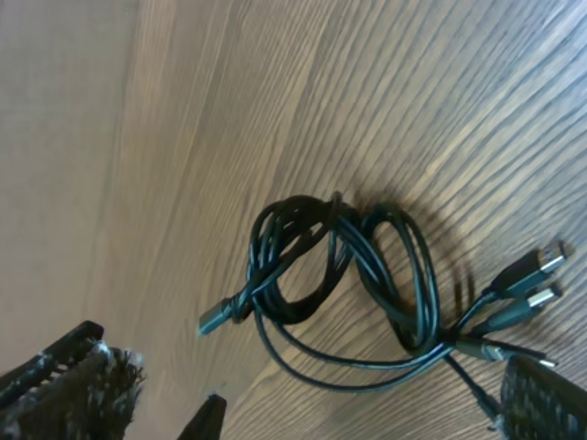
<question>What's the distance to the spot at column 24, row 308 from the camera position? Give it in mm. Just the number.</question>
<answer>810</answer>
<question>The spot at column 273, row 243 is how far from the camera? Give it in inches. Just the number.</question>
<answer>9.4</answer>
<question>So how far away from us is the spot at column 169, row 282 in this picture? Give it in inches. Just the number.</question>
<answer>22.3</answer>
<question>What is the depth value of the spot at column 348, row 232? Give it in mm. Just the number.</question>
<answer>284</answer>
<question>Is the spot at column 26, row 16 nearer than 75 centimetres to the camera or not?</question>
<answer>yes</answer>
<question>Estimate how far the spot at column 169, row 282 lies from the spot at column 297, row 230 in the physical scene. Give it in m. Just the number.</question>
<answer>0.360</answer>
